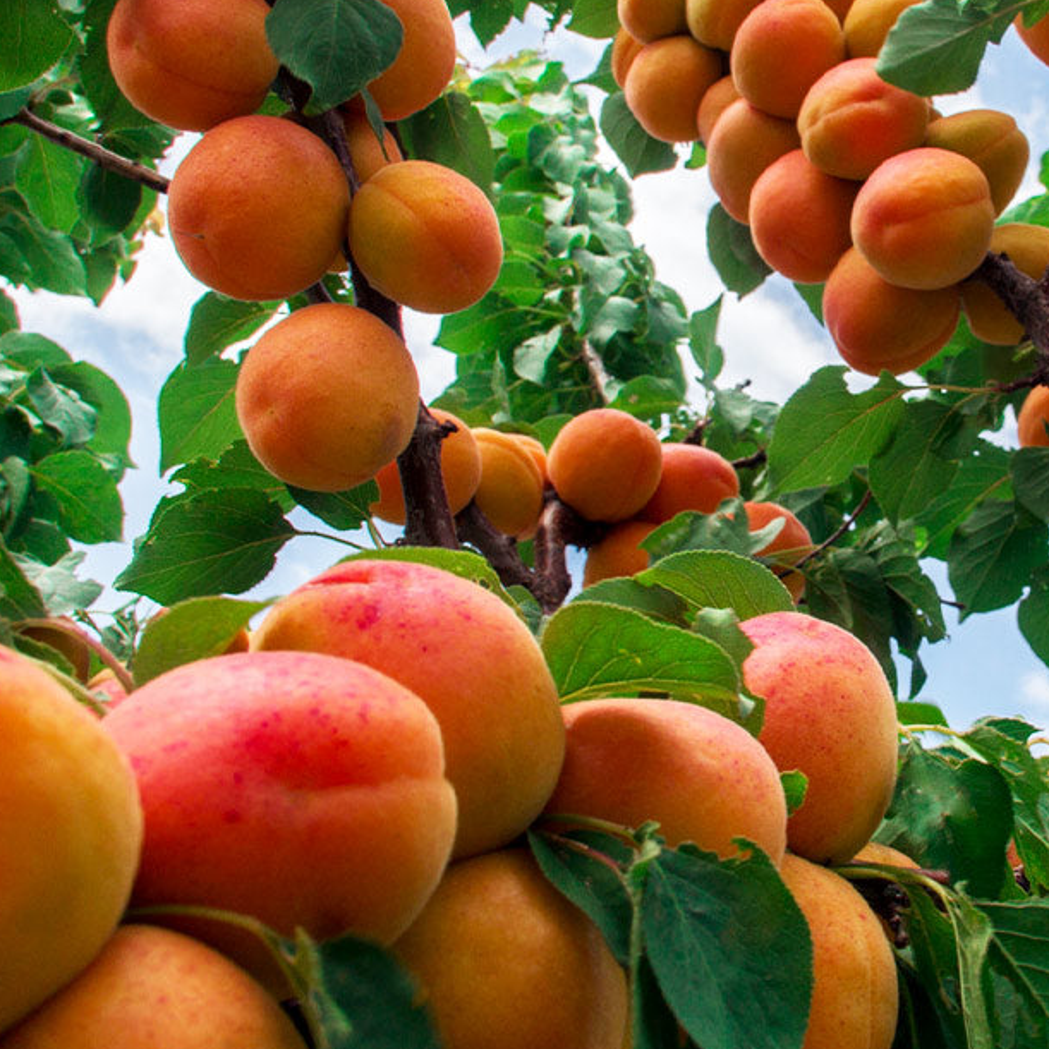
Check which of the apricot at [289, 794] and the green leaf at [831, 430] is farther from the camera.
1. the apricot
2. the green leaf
2

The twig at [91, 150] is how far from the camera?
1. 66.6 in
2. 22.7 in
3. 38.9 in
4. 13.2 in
2

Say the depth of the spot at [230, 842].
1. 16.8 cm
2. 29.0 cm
2

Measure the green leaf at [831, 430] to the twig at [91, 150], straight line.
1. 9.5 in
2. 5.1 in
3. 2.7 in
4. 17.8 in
1

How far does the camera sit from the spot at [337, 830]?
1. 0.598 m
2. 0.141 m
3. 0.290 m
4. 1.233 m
3

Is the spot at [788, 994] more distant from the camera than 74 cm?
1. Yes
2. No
2

